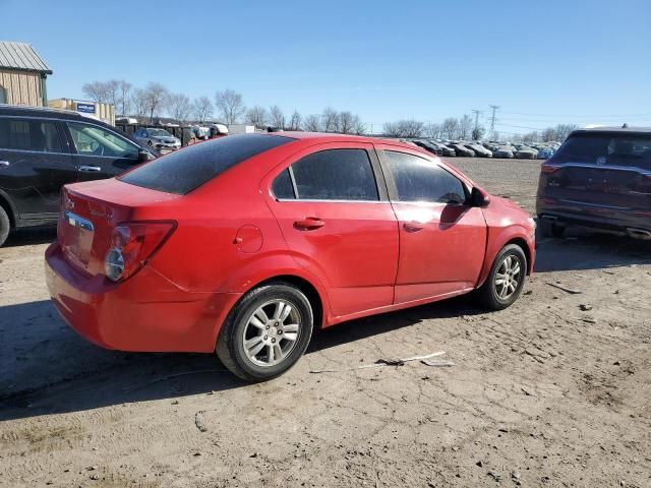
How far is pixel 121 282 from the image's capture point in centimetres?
310

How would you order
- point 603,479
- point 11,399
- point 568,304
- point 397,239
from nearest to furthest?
point 603,479 → point 11,399 → point 397,239 → point 568,304

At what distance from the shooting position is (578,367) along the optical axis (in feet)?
13.8

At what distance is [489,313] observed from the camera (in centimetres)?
534

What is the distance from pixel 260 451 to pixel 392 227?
1.97 meters

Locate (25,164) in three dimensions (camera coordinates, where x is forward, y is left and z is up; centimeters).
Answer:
(680, 379, 101)

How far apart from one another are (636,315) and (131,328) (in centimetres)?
491

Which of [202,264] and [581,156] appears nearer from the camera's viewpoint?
[202,264]

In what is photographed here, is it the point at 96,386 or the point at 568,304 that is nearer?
the point at 96,386

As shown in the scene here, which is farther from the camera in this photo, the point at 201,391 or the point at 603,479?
the point at 201,391

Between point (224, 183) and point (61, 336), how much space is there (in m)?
2.01

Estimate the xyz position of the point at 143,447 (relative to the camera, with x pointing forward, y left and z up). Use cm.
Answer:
(293, 99, -111)

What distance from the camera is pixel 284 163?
12.2 ft

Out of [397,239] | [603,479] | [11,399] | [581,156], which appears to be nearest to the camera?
[603,479]

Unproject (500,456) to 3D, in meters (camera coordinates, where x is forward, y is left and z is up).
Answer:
(2.98, -0.97, -1.18)

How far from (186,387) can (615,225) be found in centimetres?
658

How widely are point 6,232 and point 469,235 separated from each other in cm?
566

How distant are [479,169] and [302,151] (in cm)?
3200

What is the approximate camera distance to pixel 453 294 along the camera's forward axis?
16.0ft

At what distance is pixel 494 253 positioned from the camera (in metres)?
5.08

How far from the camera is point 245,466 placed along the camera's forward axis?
2.81m

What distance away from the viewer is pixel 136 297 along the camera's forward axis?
3105 millimetres

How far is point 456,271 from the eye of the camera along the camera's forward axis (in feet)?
15.7
